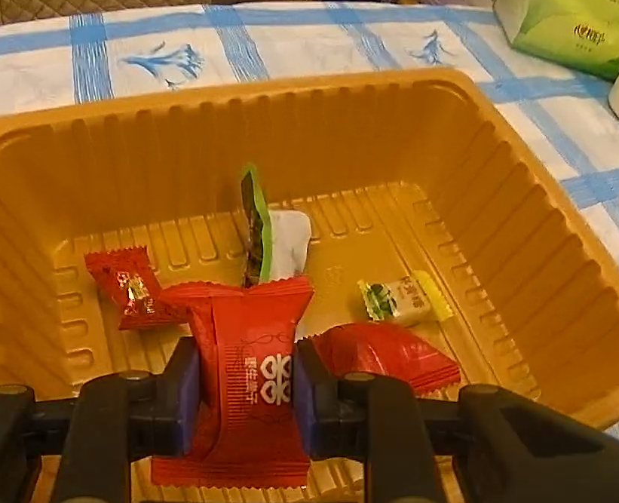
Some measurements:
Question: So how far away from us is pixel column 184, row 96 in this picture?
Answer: 0.258 m.

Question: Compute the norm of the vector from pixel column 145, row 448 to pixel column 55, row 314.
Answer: 0.175 m.

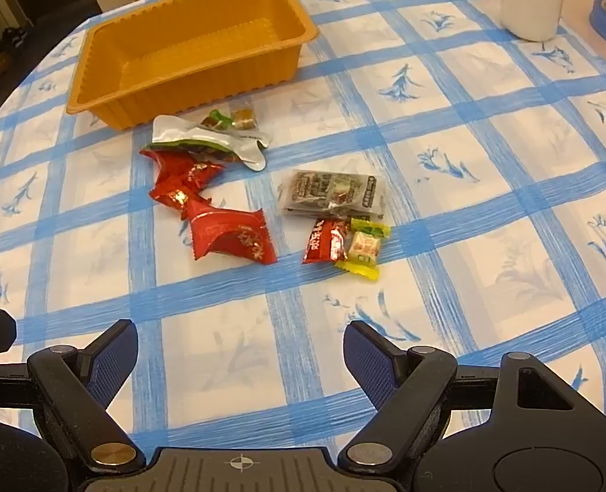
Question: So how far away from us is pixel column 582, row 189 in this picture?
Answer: 0.338 m.

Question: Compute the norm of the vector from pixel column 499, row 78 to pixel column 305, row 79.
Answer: 0.221 m.

